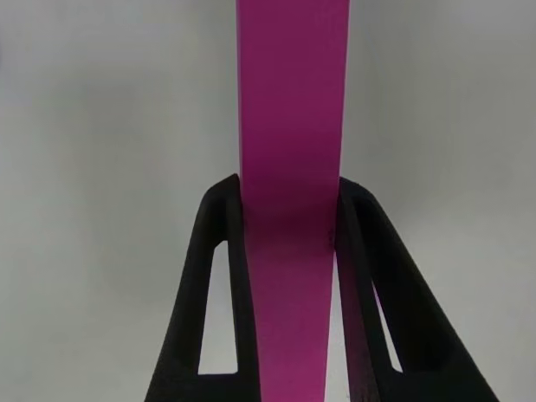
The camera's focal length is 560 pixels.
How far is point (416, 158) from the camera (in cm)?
17.0
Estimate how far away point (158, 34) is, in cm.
15.8
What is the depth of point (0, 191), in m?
0.17
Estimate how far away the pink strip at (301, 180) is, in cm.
11.4
